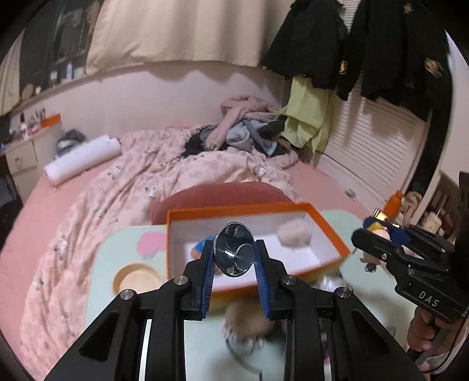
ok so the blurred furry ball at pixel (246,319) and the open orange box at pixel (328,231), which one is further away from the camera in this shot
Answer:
The open orange box
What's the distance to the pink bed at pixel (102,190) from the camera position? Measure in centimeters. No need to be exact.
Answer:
54 centimeters
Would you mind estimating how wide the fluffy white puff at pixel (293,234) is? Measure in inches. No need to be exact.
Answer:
2 inches
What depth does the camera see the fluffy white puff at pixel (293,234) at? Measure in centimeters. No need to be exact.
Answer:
29 centimeters
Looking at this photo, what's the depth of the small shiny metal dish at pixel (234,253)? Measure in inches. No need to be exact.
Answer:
4 inches
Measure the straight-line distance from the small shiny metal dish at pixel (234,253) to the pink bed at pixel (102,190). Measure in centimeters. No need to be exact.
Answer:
66 centimeters
